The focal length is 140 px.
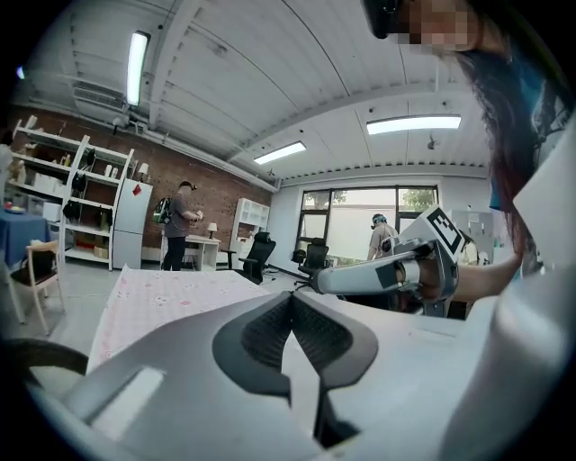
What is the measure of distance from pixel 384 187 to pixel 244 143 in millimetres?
3446

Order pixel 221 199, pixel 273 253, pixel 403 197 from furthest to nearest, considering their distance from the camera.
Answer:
pixel 273 253, pixel 221 199, pixel 403 197

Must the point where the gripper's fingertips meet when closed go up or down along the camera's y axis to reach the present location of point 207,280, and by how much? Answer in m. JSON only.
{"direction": "down", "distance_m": 0.269}

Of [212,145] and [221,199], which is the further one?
[221,199]

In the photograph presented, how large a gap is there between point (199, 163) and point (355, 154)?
3555 millimetres

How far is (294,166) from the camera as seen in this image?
337.8cm

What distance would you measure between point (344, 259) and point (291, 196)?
244.9 centimetres

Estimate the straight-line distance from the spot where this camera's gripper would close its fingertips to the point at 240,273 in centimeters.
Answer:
195.0

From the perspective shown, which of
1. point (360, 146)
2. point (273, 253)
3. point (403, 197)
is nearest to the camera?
point (360, 146)

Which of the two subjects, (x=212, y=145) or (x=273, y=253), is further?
(x=273, y=253)

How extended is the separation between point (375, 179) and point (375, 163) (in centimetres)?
37.5

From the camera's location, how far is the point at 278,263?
410.6 cm

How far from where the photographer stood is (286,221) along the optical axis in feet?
13.755

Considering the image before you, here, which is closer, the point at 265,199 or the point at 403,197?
the point at 403,197

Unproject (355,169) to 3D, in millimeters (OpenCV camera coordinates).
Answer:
(1621, -1383, 2917)

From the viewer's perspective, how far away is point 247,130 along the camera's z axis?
2183 mm

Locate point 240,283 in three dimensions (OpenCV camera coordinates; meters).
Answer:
(-0.303, 0.356, 0.795)

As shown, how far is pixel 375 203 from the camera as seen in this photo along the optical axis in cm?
298.4

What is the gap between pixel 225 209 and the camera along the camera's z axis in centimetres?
347.1

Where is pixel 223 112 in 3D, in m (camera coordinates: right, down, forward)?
(-1.079, -1.917, 1.716)

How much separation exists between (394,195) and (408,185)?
41.1 cm

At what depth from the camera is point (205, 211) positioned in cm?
305.9

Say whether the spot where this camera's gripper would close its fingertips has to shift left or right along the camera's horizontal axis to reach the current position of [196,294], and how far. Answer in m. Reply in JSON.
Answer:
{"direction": "left", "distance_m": 0.441}

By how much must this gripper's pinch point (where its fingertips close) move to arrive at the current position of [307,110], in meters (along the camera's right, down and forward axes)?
(0.268, -1.768, 1.499)

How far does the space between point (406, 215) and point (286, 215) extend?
3.221m

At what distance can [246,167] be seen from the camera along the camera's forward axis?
146.60 inches

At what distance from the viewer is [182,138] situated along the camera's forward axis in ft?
7.685
